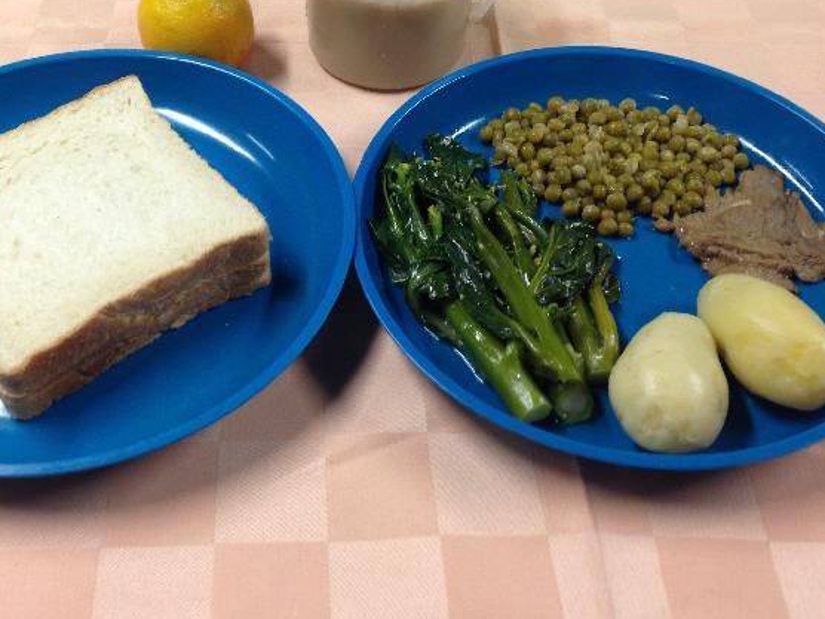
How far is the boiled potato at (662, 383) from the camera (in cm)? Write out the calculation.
Edge pixels: (669, 312), (669, 454)
Actual size ≈ 5.0 cm
Size in the image = 454 - 312 = 142 px
Focal length ≈ 1000 px
Distance = focal length × actual size / size in the image = 1000 × 5.0 / 142 = 35.2 cm
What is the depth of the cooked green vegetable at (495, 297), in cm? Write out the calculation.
Edge pixels: (385, 158), (606, 382)
Actual size ≈ 12.8 cm
Size in the image = √((606 - 385)² + (382 - 158)²) = 315 px
Distance = focal length × actual size / size in the image = 1000 × 12.8 / 315 = 40.6 cm
